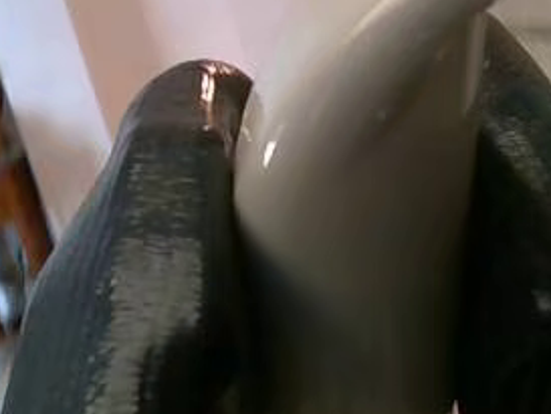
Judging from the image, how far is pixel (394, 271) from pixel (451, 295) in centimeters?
Around 0.5 centimetres, point to point.
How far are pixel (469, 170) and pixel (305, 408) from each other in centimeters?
approx 2.8 centimetres
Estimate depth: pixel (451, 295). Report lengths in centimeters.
I'd say 6.9 centimetres.
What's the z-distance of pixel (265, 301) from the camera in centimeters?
7.3 centimetres from the camera.
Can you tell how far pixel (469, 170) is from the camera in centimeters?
Close to 6.3 centimetres.
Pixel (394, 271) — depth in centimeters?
The camera is 6.8 centimetres from pixel (394, 271).
